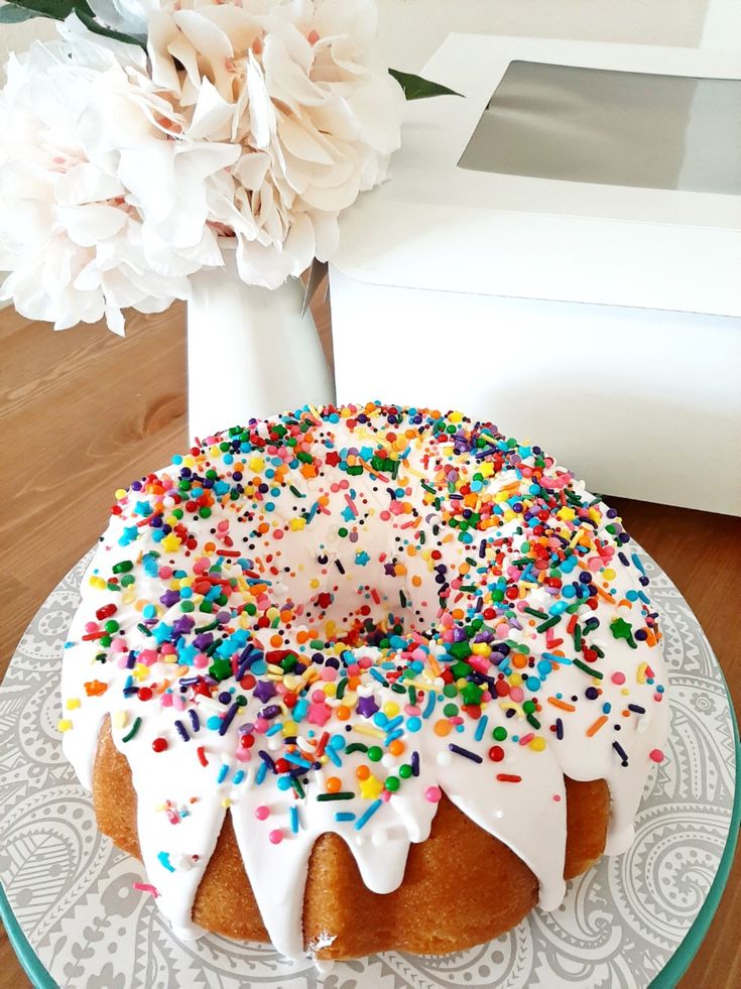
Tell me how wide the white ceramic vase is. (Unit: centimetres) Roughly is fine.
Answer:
approximately 8 centimetres
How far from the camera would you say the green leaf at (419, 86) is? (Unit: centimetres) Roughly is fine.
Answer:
approximately 81 centimetres
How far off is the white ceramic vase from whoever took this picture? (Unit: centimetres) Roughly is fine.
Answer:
approximately 79 centimetres
